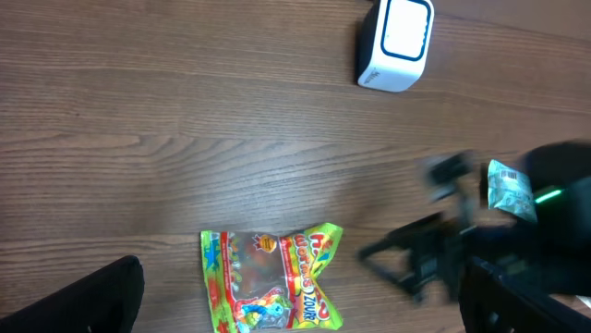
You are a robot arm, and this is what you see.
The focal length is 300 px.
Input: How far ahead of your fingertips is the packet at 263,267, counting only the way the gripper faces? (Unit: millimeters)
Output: 195 millimeters
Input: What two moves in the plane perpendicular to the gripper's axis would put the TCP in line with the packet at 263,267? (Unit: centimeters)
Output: left: 4.0 centimeters; down: 19.0 centimeters
